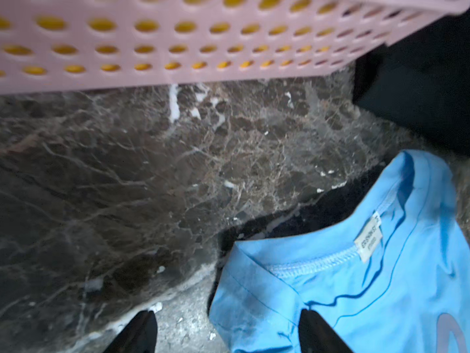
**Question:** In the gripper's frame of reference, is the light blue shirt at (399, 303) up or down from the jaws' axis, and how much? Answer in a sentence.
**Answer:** It's 0.072 metres down.

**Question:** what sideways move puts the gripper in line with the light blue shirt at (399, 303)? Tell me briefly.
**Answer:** Best guess: 0.143 metres right.

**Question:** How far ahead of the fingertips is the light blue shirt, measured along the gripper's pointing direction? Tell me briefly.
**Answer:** Looks like 0.065 metres.

